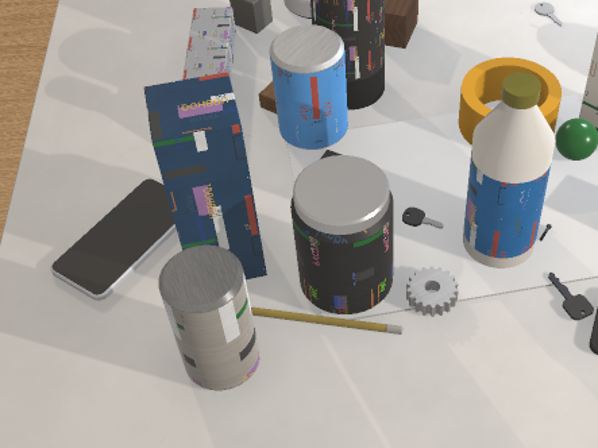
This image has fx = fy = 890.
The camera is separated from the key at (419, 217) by 87 cm.
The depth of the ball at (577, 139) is 88 cm.
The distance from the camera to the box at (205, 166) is 73 cm.
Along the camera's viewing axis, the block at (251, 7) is 106 cm out.
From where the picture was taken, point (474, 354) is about 77 cm away.
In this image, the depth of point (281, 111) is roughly 92 cm.
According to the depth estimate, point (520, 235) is 79 cm from the camera.
